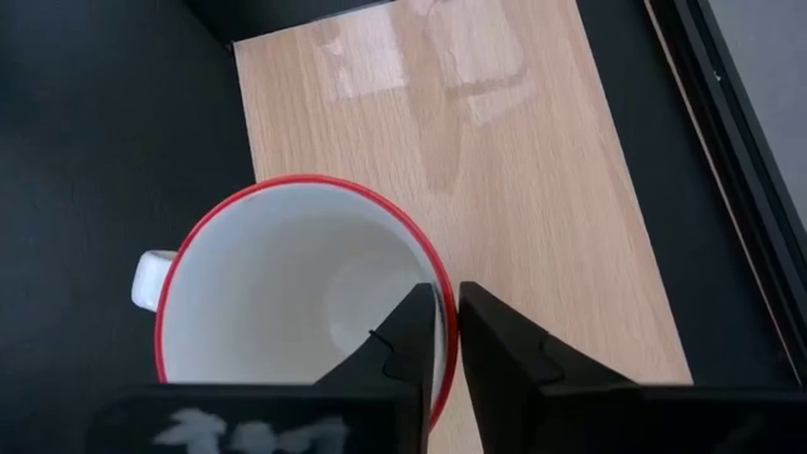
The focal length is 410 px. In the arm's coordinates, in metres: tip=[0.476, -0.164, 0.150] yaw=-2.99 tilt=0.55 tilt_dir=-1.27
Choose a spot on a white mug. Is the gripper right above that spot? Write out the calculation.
White mug: pixel (300, 260)
Spot straight below the gripper: (444, 303)
Offset right in the image ~ -0.047 m
Offset up in the image ~ 0.012 m
Image right, in the arm's axes = (cos(yaw), sin(yaw)) = (cos(-2.99), sin(-2.99)) = (-0.989, -0.151)
Image up, in the arm's axes = (-sin(yaw), cos(yaw)) = (0.151, -0.989)
Move = offset right * image right + offset up * image up = -0.047 * (-0.989, -0.151) + 0.012 * (0.151, -0.989) = (0.048, -0.005) m
Goal = tip + move = (0.476, -0.164) + (0.048, -0.005) = (0.524, -0.169) m
Distance to move = sqrt(0.048**2 + (-0.005)**2) = 0.048 m
Lined up (within 0.02 m)? 0.048 >= 0.02, so no
